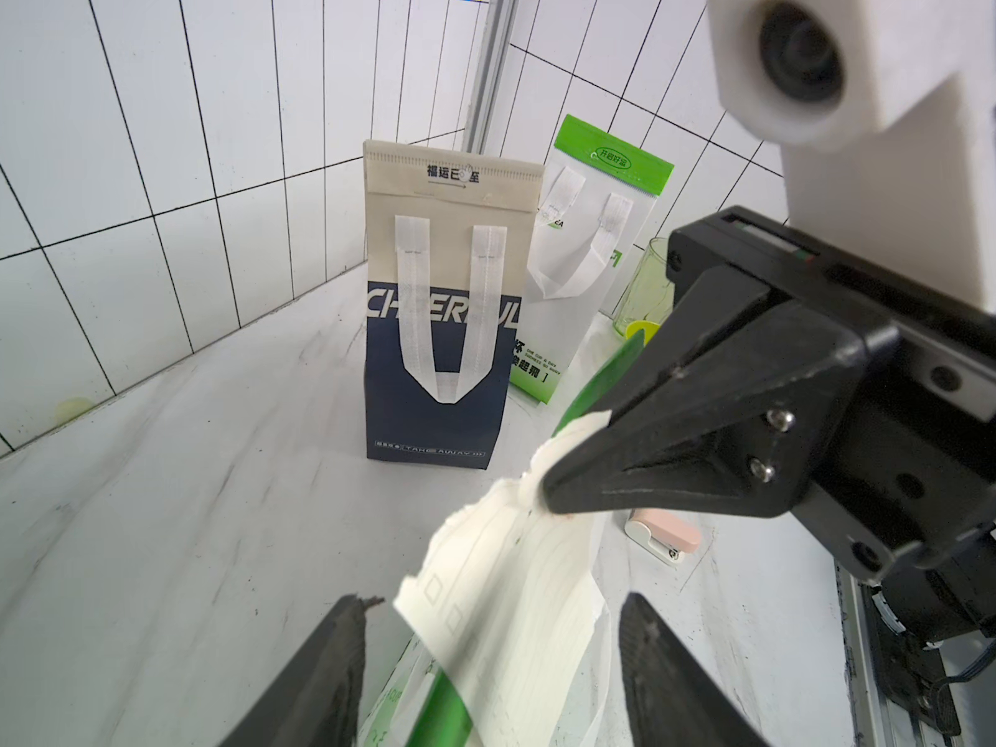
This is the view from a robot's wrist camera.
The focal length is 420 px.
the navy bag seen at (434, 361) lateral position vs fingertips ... 3.8 centimetres to the left
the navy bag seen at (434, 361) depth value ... 33.6 centimetres
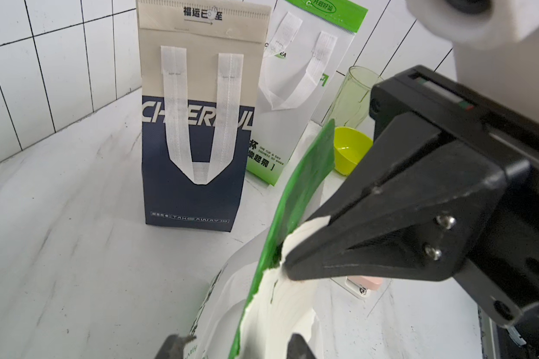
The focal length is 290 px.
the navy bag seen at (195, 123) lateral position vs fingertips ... 3.5 centimetres to the left
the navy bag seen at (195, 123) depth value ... 31.4 centimetres
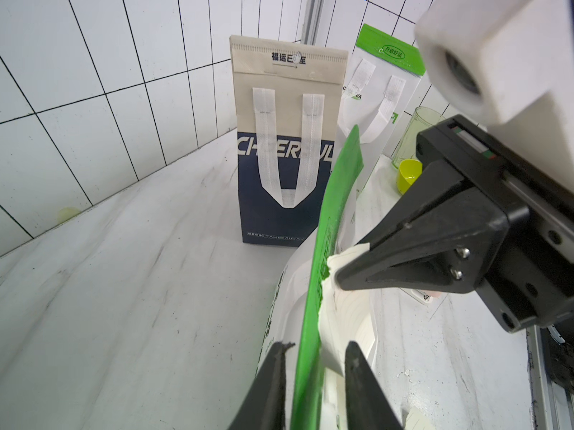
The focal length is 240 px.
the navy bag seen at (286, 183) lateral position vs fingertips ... 3.2 centimetres to the left
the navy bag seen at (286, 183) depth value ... 31.9 centimetres
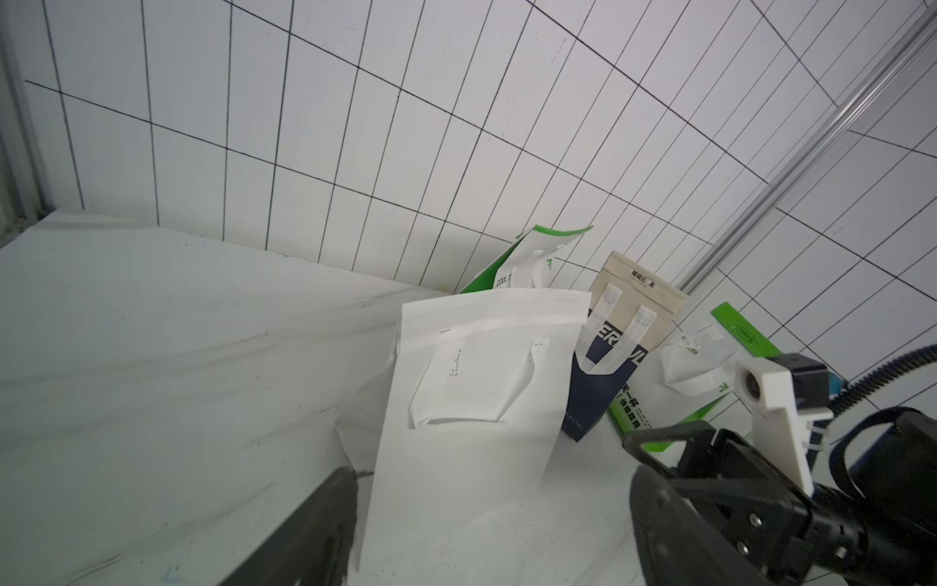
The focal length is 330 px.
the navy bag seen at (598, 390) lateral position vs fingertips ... 17.0 centimetres to the right
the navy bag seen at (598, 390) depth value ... 49.4 centimetres
